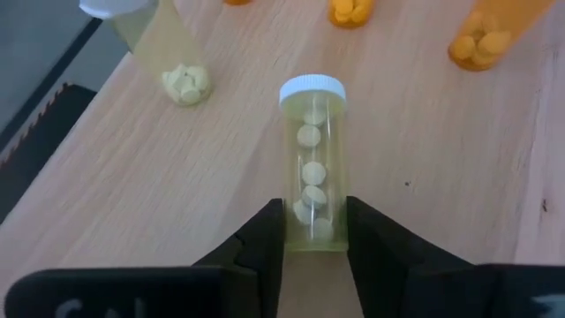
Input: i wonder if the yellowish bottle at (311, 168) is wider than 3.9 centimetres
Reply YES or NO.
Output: NO
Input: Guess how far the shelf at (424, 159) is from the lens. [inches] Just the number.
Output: 4.6
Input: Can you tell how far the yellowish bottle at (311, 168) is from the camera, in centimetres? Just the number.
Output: 11.2
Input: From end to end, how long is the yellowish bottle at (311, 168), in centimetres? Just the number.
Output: 6.4
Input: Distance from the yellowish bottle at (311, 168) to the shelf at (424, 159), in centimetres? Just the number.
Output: 4.7
